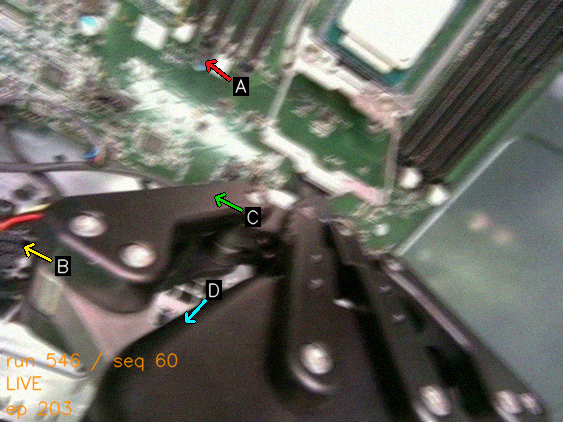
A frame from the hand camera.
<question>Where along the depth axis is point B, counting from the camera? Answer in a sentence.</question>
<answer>The depth of point B is 196 millimeters.</answer>
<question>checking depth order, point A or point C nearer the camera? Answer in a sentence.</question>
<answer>Comparing point A and point C, the smaller distance from the camera belongs to point C.</answer>
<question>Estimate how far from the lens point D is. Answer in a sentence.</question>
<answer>Point D sits 67 millimeters from the camera.</answer>
